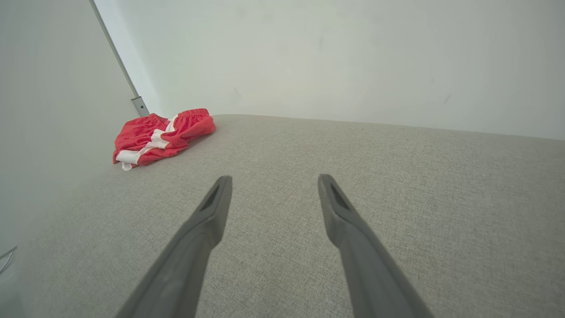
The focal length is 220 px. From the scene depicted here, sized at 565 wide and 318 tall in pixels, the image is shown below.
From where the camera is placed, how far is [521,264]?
135mm

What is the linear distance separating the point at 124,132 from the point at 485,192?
60.5cm

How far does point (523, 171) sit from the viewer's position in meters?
0.206

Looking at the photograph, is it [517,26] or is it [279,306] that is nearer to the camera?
[279,306]

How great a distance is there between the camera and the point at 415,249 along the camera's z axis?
0.159m

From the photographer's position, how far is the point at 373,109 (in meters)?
0.514

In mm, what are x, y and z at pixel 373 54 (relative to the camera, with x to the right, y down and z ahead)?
(194, -258, 458)

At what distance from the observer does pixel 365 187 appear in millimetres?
223

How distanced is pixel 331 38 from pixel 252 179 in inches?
16.15

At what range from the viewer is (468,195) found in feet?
0.623

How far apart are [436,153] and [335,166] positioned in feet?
0.402

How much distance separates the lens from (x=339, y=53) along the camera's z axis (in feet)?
1.622

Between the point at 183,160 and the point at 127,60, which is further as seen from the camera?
the point at 127,60

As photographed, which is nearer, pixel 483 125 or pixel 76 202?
pixel 76 202

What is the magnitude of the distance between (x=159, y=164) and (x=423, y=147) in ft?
1.329

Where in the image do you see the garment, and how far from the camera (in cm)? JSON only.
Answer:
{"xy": [161, 136], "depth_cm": 37.6}

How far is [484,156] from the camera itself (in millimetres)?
238

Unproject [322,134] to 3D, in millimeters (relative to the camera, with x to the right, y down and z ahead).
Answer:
(65, -65, 351)
